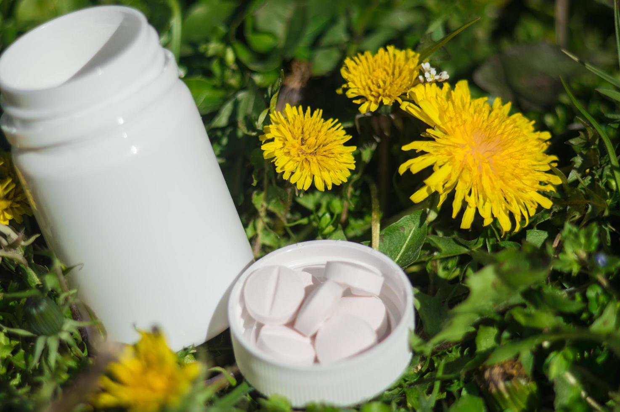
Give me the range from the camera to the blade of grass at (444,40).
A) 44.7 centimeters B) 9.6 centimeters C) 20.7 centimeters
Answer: C)
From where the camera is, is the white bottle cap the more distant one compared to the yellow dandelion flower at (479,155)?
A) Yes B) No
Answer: B)
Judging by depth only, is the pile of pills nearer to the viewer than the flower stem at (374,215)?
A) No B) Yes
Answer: B)
